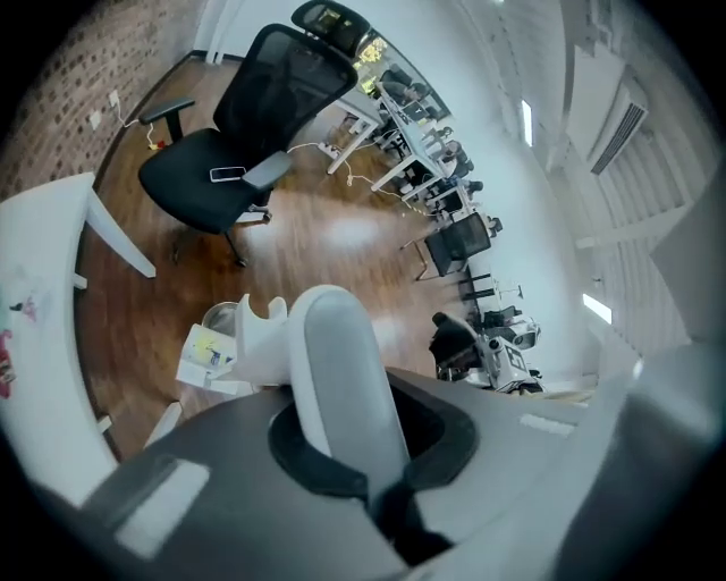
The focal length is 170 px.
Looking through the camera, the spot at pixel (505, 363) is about 22.2cm away.
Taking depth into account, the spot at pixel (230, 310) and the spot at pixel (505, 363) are 96.9cm apart.
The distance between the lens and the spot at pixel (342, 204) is 162.1cm.
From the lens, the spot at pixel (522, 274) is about 290.6cm away.
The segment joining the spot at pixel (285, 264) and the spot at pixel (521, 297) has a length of 427.8cm.
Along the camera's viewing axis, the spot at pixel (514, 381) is 19.9cm out.
